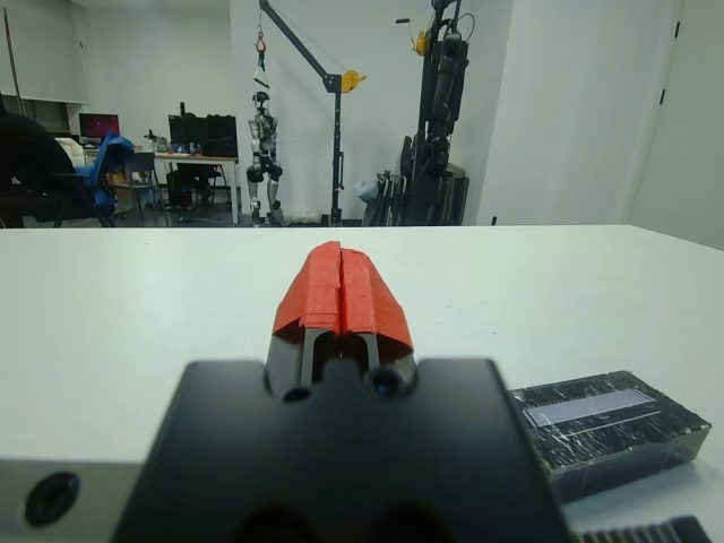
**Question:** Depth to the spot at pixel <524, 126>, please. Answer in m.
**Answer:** Approximately 2.34 m

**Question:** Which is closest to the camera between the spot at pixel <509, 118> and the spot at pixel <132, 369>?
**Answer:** The spot at pixel <132, 369>

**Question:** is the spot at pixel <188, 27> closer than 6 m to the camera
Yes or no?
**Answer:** Yes

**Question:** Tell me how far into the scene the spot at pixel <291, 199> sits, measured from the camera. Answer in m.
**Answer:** Approximately 2.79 m

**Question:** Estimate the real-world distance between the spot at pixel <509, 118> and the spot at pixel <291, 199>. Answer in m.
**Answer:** Approximately 1.69 m

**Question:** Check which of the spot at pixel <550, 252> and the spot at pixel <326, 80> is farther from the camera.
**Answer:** The spot at pixel <326, 80>

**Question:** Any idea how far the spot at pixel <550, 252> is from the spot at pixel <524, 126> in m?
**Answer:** Approximately 2.27 m

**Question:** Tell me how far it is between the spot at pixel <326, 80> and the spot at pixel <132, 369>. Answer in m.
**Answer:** Approximately 2.35 m

